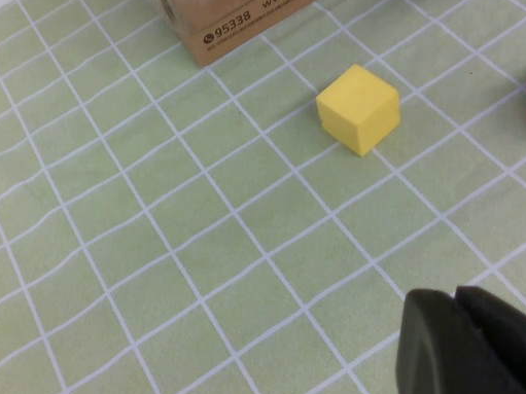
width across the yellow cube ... 0.050 m
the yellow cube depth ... 0.381 m
